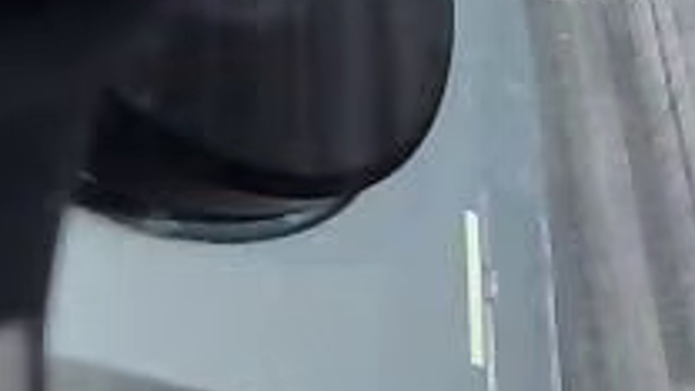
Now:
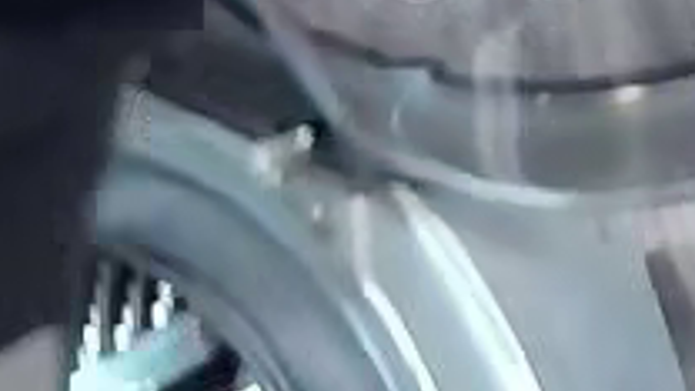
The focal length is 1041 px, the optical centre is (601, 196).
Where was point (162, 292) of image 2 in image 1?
out of view
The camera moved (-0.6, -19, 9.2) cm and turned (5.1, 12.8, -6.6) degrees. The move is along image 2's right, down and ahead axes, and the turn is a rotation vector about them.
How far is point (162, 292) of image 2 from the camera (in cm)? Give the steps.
In image 1: out of view, so can't triangulate
Estimated depth: about 57.6 cm
